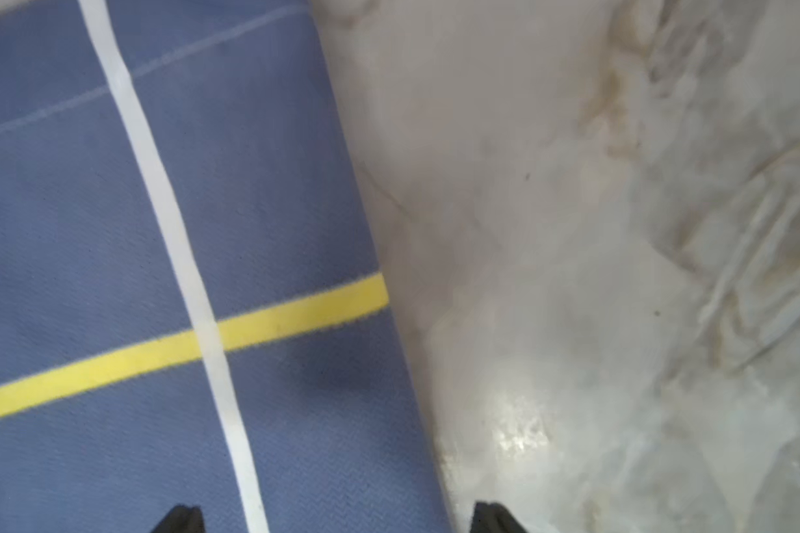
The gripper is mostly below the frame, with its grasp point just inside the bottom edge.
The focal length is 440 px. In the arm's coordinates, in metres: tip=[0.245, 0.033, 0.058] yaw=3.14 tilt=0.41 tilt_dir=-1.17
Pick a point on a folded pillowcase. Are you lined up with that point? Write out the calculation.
Folded pillowcase: at (62, 229)
Where the gripper would land: (361, 457)
Offset right in the image ≈ -0.093 m
Offset up in the image ≈ 0.061 m
Image right, in the arm's axes = (cos(yaw), sin(yaw)) = (cos(3.14), sin(3.14)) = (-1.000, 0.002)
Image up, in the arm's axes = (-sin(yaw), cos(yaw)) = (-0.002, -1.000)
Move = offset right * image right + offset up * image up = -0.093 * (-1.000, 0.002) + 0.061 * (-0.002, -1.000) = (0.093, -0.061) m
Target = tip + move = (0.245, 0.033) + (0.093, -0.061) = (0.338, -0.028) m
Distance to move = sqrt(0.093^2 + (-0.061)^2) = 0.111 m
Lined up (within 0.02 m)? 0.111 >= 0.02, so no
